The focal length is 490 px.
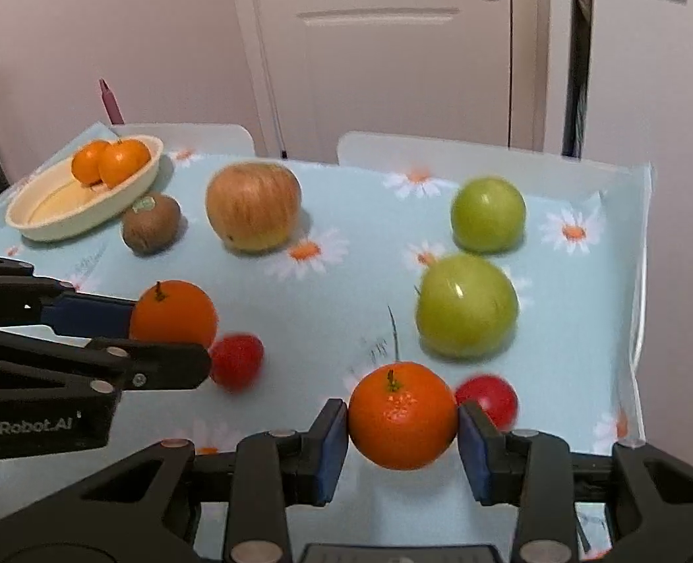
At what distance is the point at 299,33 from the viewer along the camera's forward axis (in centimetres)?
136.4

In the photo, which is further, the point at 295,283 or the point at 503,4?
the point at 503,4

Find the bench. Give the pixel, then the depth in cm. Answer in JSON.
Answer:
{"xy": [339, 285], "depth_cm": 33.6}

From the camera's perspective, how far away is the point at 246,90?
152.8 centimetres

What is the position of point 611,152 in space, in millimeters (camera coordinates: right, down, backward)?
(245, -124, -402)

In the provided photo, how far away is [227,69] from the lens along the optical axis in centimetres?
142.7

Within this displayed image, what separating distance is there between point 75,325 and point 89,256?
0.268 metres

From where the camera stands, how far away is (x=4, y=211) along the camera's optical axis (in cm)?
50.1

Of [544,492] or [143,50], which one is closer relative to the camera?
[544,492]

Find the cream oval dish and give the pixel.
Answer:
(62,215)

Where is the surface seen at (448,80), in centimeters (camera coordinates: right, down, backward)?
(26.8, -55.0, -124.3)

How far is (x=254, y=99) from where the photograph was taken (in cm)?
157.4

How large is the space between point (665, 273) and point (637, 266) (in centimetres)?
26.1

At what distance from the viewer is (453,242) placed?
0.356 meters

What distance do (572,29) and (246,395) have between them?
15.27 inches

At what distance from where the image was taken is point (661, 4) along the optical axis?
297mm

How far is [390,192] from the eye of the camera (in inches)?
16.63

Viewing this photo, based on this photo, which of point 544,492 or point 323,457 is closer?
point 544,492

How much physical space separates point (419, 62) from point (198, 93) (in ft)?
2.130
